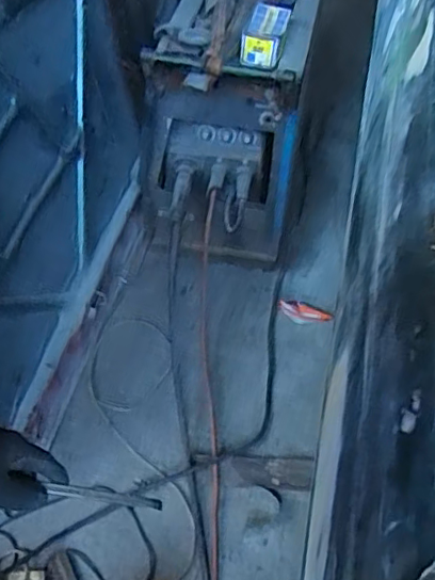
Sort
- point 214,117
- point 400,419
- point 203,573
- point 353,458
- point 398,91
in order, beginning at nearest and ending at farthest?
point 400,419
point 353,458
point 398,91
point 203,573
point 214,117

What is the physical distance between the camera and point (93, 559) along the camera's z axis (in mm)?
1312

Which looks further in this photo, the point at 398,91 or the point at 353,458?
the point at 398,91

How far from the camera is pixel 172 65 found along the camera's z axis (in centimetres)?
129.2

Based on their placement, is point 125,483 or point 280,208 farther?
point 280,208

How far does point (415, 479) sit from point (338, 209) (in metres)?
1.675

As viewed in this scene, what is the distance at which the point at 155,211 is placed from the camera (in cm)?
171.3

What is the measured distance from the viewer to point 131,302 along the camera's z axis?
180.1cm

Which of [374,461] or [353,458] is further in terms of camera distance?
[353,458]

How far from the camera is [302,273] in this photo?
1.956 m

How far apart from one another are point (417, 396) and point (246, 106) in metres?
1.059

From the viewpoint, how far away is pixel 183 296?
181.4 centimetres

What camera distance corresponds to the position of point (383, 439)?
1.481 ft

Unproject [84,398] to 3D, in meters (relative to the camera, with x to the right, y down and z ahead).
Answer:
(-0.356, 0.292, 1.580)

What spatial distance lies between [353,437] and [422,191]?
0.791 ft

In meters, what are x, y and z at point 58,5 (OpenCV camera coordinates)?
(-0.368, -0.639, 1.456)

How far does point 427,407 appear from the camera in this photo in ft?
1.348

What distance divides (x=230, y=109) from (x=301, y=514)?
925 mm

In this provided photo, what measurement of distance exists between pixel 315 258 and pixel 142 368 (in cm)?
68.5

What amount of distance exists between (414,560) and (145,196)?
1.457 m

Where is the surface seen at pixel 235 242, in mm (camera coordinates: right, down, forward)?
(46, -128, 1783)

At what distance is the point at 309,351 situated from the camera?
1670 millimetres

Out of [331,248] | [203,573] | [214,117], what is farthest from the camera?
[331,248]
